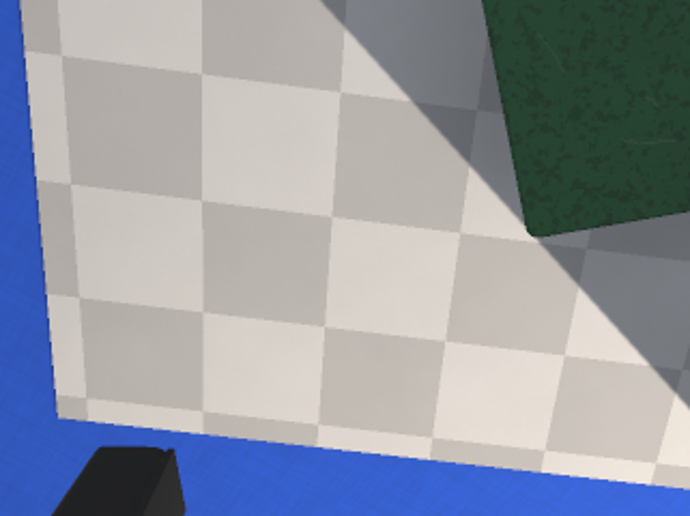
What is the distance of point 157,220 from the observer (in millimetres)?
260

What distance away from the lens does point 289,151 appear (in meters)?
0.245

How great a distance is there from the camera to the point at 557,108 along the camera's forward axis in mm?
193

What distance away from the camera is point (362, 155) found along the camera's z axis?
24.2 cm

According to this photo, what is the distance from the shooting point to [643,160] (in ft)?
0.642

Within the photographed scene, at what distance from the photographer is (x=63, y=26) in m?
0.239

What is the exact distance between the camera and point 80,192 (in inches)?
10.23

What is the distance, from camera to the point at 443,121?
0.234 meters

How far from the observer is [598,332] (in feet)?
0.839
